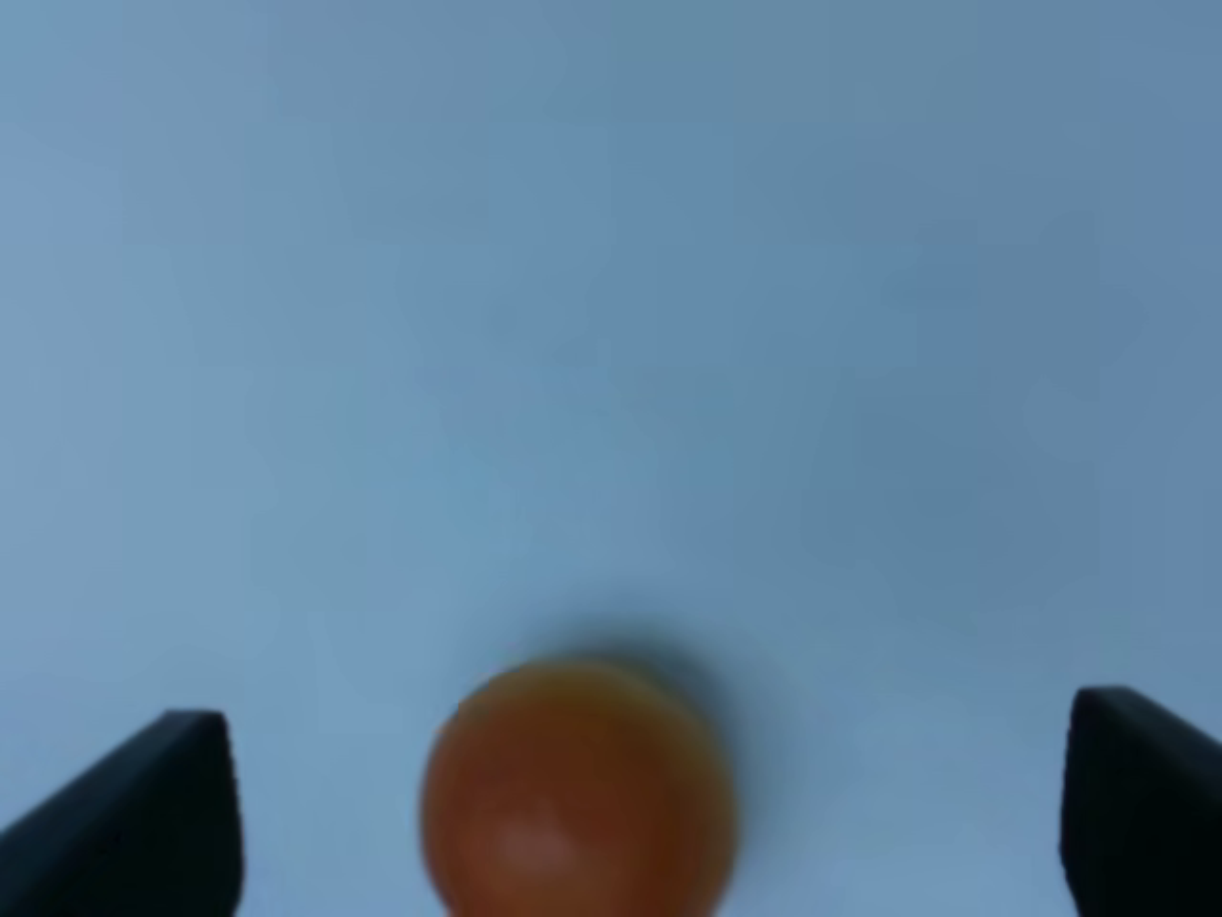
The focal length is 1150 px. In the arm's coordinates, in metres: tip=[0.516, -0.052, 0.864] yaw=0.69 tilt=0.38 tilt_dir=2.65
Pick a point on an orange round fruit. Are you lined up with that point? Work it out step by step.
Orange round fruit: at (575, 744)
Going straight down, the gripper lands at: (724, 575)
Gap right in the image ≈ -0.025 m
Gap up in the image ≈ -0.024 m
Image right, in the arm's axes = (cos(yaw), sin(yaw)) = (cos(0.69), sin(0.69)) = (0.771, 0.637)
Image up, in the arm's axes = (-sin(yaw), cos(yaw)) = (-0.637, 0.771)
Move = gap right × image right + gap up × image up = -0.025 × (0.771, 0.637) + (-0.024) × (-0.637, 0.771) = (-0.004, -0.034) m
Goal = tip + move = (0.516, -0.052) + (-0.004, -0.034) = (0.512, -0.086) m
Length of the move = √((-0.004)² + (-0.034)²) = 0.034 m
Lined up (within 0.02 m)? 0.034 ≥ 0.02, so no
